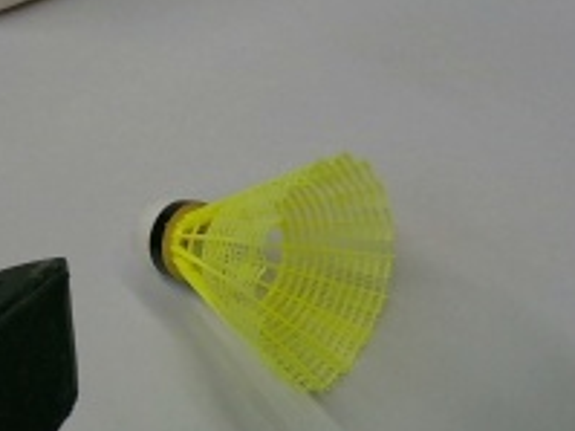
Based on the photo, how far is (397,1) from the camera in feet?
1.079

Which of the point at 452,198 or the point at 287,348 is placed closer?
the point at 287,348

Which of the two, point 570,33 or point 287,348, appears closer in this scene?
point 287,348

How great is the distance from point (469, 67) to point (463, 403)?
0.541 feet

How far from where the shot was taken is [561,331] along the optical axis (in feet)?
0.600

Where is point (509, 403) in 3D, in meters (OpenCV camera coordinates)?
(0.062, 0.052, 0.169)

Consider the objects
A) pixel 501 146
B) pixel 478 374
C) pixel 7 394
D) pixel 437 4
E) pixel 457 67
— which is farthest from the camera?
pixel 437 4

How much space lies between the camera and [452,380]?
0.176 metres

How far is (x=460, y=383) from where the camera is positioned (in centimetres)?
17.6

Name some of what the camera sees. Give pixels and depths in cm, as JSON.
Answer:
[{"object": "yellow skirt", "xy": [299, 267], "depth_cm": 20.7}]

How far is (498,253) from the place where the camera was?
20.6 cm

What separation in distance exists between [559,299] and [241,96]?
0.160 m

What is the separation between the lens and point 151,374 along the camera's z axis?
0.189 meters

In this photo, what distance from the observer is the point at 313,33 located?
0.314 metres

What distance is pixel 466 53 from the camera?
28.8 centimetres

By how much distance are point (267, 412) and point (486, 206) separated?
10.7 cm

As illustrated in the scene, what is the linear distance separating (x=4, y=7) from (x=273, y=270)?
0.248m

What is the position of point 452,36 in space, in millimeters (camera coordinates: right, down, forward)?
(79, -86, 300)
